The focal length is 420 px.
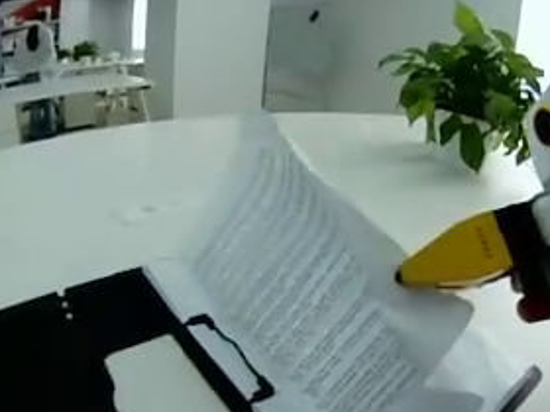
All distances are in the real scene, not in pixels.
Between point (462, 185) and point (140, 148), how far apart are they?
65.1cm

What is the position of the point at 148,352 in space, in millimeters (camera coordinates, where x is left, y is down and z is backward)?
(94, 104, -281)

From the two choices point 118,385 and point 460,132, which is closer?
point 118,385

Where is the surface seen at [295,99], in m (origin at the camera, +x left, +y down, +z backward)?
(-0.177, -0.961, -3.612)

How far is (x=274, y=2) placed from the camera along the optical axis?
3.579m

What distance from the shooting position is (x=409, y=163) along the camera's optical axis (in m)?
0.861

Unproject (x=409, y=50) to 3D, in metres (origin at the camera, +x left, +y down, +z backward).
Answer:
(-0.317, -0.393, -0.926)

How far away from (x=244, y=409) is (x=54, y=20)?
302.47 inches

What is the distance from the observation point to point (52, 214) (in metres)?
0.502

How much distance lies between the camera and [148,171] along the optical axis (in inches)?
26.35

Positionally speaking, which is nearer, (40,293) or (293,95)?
(40,293)

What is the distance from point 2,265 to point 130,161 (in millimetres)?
375

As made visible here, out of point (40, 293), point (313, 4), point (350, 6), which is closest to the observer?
point (40, 293)

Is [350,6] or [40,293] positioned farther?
[350,6]

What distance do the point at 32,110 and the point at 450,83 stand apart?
14.374 feet

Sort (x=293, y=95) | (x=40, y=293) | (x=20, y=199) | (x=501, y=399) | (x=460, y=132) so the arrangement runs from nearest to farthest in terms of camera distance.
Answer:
(x=501, y=399) < (x=40, y=293) < (x=20, y=199) < (x=460, y=132) < (x=293, y=95)

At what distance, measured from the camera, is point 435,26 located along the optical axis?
249.7cm

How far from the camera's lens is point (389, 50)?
9.205 feet

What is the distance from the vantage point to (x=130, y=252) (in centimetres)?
42.0

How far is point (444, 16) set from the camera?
2424 millimetres

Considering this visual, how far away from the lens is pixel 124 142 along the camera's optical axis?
86.9 centimetres

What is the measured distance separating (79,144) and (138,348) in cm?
71.2

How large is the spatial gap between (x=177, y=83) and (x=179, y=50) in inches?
9.42
